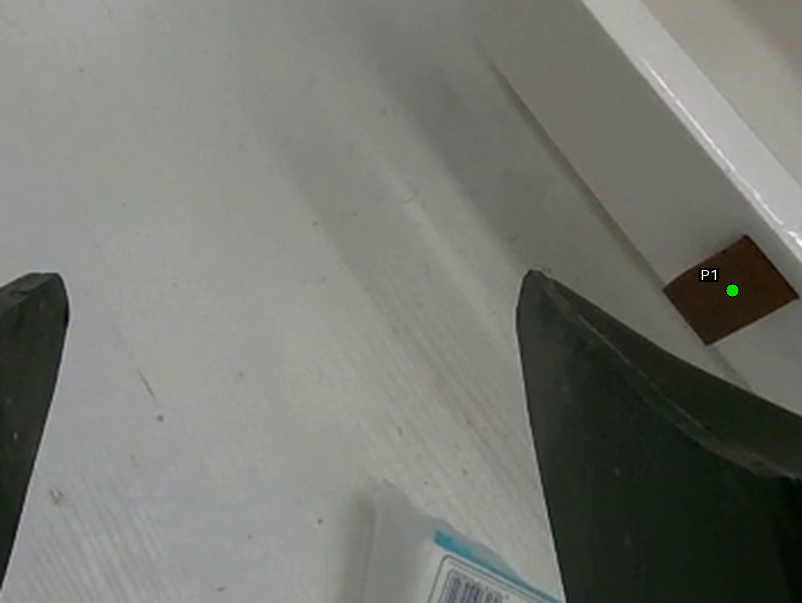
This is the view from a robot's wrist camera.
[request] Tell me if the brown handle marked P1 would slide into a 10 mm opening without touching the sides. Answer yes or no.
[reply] no
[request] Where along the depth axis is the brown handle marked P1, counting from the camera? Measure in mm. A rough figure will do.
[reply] 237 mm
